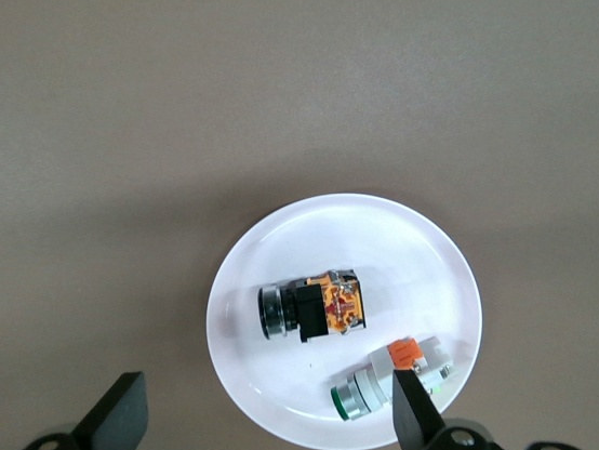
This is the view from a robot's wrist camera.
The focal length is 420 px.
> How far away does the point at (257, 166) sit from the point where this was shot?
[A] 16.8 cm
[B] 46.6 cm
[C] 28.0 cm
C
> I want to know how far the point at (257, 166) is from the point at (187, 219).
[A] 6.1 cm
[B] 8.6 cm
A
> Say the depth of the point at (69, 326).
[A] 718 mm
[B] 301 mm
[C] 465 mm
B
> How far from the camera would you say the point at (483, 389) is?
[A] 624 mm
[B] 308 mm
B
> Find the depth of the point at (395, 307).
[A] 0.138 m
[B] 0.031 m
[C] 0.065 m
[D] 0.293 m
D
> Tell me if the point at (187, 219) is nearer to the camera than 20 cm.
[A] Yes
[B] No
B
